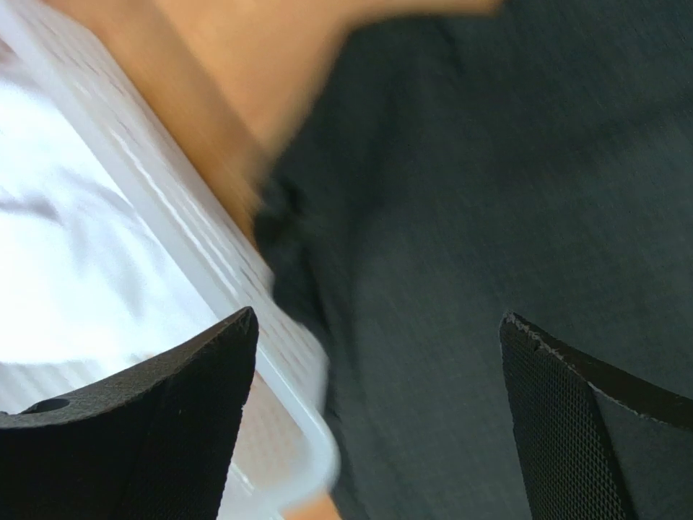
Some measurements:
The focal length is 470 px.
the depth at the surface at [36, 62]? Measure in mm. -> About 219 mm
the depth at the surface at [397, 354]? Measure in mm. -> About 316 mm
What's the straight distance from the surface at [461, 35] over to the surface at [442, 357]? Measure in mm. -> About 194 mm
